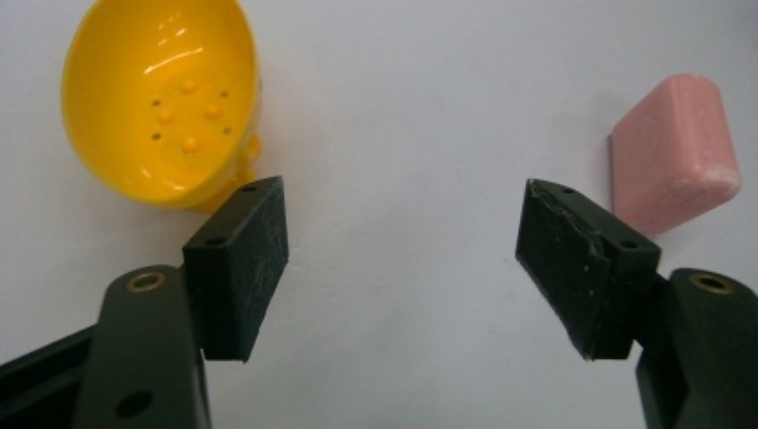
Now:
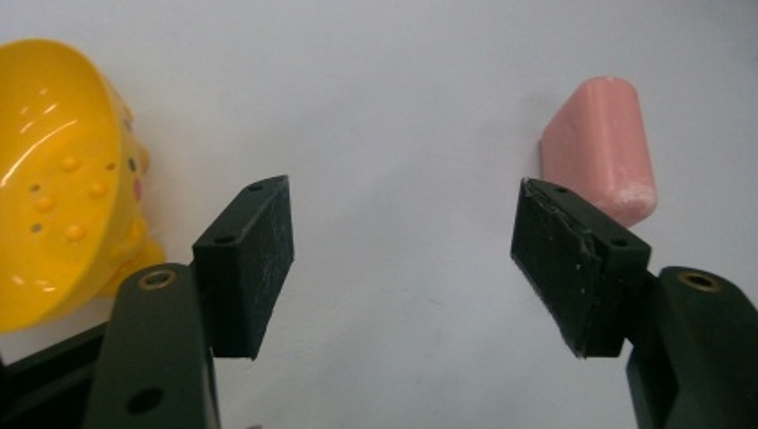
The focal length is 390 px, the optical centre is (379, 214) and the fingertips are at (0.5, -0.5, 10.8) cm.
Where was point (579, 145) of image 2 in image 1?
[661, 132]
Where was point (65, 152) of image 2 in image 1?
[186, 76]
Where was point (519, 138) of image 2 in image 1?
[588, 132]
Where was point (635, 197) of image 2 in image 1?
[721, 178]
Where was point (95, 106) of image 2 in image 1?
[220, 36]
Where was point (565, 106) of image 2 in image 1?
[644, 101]
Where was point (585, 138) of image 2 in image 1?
[668, 125]
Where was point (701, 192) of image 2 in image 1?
out of view
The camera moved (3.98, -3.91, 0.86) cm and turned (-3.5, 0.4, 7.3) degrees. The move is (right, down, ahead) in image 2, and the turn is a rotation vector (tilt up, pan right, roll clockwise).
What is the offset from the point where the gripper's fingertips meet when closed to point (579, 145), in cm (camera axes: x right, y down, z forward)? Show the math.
Same point in image 1: (661, 132)
Lens distortion: small
Without the rotation = (661, 132) rotated by (3.5, -0.4, -7.3) degrees = (647, 72)
Parallax in y = 72 - 145 = -73 px
Pixels from centre = 72 - 214 = -142 px
Depth = (focal length × move down - pixels from centre × move ahead) / parallax = (390 × (-3.91) - (-142) × 0.86) / (-73) = (-1524.9 - (-122.12)) / (-73) = -1402.78 / (-73) = 19.2 cm
Right of the camera ≈ 10.0 cm
Down from the camera ≈ -3.4 cm
Offset = (right, down, depth) - fingertips = (10.0, -3.4, 19.2) - (0.5, -0.5, 10.8) = (9.5, -2.9, 8.4) cm
Would closing now pinch that exact spot? no
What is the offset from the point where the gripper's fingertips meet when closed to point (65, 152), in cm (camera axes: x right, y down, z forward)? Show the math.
Same point in image 1: (186, 76)
Lens distortion: small
Without the rotation = (186, 76) rotated by (3.5, -0.4, -7.3) degrees = (160, 75)
Parallax in x = 160 - 65 = 95 px
Pixels from centre = 160 - 379 = -219 px
Depth = (focal length × move right - pixels from centre × move ahead) / parallax = (390 × 3.98 - (-219) × 0.86) / 95 = (1552.2 - (-188.34)) / 95 = 1740.54 / 95 = 18.3 cm
Right of the camera ≈ -14.9 cm
Down from the camera ≈ -3.0 cm
Offset = (right, down, depth) - fingertips = (-14.9, -3.0, 18.3) - (0.5, -0.5, 10.8) = (-15.4, -2.5, 7.5) cm
Would closing now pinch that exact spot? no
